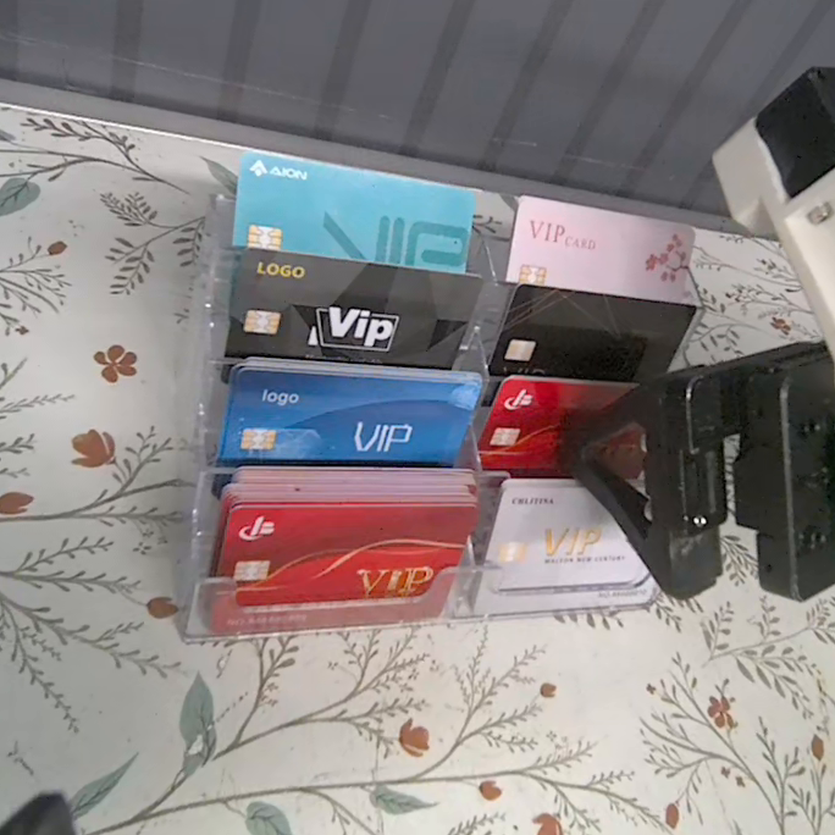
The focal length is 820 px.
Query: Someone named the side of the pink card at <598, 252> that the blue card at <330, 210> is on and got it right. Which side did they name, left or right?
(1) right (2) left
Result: (2)
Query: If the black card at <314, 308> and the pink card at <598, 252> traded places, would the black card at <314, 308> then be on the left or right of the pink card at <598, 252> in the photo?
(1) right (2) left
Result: (1)
